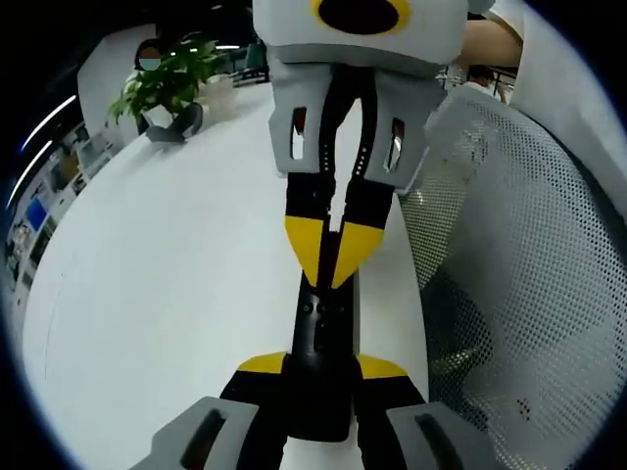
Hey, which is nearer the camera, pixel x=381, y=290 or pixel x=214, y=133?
Pixel x=381, y=290
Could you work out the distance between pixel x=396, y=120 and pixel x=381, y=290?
Around 11.8 cm
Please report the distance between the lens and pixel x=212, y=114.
Around 40.3 cm
